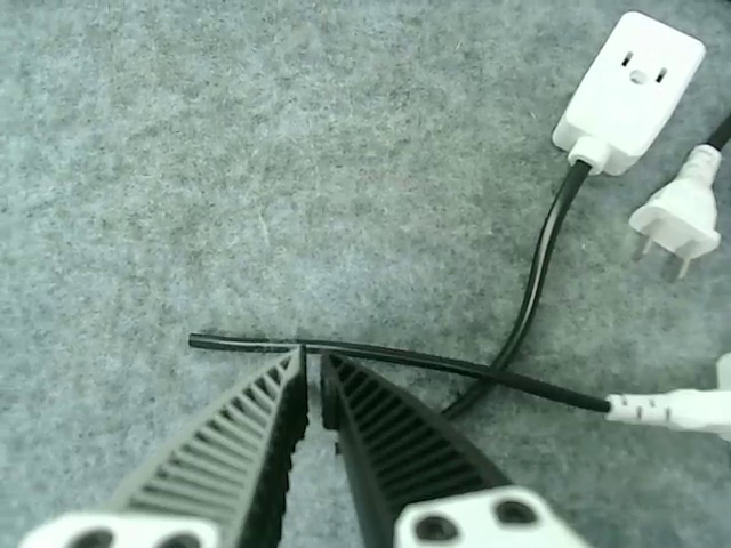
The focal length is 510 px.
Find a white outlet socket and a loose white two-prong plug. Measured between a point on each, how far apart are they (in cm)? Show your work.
White outlet socket: at (628, 74), depth ≈ 16.8 cm
Loose white two-prong plug: at (680, 218), depth ≈ 16.0 cm
Offset across the image ≈ 4.9 cm
Depth offset = 16.8 − 16.0 = 0.8 cm
Straight-line distance = √(offset across the image² + depth offset²) = √(4.9² + 0.8²) = 5.0 cm
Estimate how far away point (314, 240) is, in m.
0.175
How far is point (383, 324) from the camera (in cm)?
16.6
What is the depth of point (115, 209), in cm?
18.0
